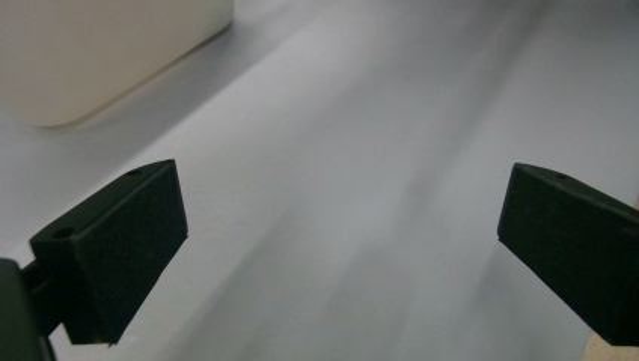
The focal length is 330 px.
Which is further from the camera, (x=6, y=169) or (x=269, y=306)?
(x=6, y=169)

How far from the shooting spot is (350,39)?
199 millimetres

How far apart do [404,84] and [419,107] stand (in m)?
0.018

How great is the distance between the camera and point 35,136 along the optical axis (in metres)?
0.161

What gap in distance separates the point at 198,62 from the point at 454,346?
0.188 metres

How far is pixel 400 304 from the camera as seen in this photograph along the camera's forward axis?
11.7 centimetres

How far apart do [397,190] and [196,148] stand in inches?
3.75

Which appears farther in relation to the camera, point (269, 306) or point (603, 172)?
point (603, 172)

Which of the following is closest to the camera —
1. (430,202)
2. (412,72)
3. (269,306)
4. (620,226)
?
(620,226)

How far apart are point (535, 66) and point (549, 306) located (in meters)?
0.136

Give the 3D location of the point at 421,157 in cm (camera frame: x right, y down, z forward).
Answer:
(4.7, -1.1, 15.1)

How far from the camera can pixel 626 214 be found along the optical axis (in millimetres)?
62

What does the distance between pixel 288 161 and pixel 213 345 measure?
7.9 centimetres

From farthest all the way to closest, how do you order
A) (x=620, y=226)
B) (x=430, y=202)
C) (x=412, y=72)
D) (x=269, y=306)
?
1. (x=412, y=72)
2. (x=430, y=202)
3. (x=269, y=306)
4. (x=620, y=226)

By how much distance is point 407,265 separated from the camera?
0.407 ft

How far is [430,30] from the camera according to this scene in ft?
0.666

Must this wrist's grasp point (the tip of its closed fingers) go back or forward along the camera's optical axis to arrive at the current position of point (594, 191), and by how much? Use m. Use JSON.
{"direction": "back", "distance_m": 0.041}

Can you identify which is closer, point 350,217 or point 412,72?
point 350,217

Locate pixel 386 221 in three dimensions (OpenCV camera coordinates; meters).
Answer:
(0.027, 0.017, 0.134)

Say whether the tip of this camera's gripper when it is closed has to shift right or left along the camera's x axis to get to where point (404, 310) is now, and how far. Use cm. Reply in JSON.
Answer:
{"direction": "right", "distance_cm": 2.0}

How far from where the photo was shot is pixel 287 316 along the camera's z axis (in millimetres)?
115

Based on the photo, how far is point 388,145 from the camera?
0.156 m

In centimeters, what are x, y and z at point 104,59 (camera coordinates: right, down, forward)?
(-9.9, -5.6, 15.0)

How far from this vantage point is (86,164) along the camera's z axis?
0.497 feet

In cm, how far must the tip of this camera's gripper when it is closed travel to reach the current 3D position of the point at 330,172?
3.7

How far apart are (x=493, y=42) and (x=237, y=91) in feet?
0.508

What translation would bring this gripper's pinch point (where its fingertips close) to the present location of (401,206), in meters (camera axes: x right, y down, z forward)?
(0.025, 0.009, 0.026)
